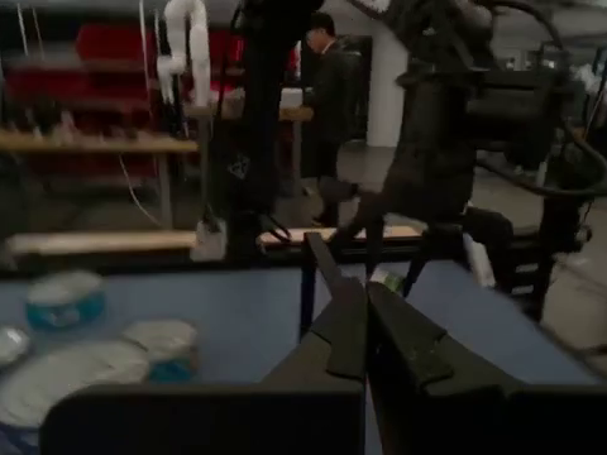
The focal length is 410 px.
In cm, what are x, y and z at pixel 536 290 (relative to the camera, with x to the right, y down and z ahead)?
(44.4, 11.9, 74.3)

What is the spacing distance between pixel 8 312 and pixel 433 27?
0.583 m

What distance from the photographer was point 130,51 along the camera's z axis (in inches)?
137.71

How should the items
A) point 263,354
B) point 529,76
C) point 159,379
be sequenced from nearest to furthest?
point 529,76 < point 159,379 < point 263,354

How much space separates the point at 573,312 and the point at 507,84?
7.439ft

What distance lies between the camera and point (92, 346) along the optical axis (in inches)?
11.49

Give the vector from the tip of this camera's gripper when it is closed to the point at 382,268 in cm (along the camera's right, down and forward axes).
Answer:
(11.2, 4.8, 55.9)

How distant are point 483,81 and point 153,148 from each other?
2492 mm

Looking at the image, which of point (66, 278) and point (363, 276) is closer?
point (66, 278)

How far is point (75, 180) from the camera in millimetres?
3470

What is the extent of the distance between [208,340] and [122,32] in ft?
12.285

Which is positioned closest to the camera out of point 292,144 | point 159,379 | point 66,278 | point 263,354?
point 159,379

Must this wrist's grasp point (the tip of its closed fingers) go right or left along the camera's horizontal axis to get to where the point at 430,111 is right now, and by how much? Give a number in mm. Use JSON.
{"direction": "right", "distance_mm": 94}

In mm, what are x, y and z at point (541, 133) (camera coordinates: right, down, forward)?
(192, -76, 315)

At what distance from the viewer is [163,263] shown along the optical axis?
0.651m

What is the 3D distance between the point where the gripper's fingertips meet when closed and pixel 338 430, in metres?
0.074

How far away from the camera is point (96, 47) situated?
3502 mm

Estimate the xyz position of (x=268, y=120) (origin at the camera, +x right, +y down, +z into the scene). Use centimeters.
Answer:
(-4.8, -15.0, 58.2)

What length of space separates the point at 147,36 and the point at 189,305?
11.751ft

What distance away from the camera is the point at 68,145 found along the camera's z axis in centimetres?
249.1

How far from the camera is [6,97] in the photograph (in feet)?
10.849

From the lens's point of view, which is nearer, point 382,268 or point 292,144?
point 382,268

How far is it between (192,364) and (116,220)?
10.240 feet

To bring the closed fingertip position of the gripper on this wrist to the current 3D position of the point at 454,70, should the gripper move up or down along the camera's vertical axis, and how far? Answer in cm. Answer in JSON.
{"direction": "up", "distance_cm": 15.5}

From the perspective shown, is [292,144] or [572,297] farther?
[292,144]

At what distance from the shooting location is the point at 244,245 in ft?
2.194

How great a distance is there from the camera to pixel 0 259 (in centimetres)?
65.0
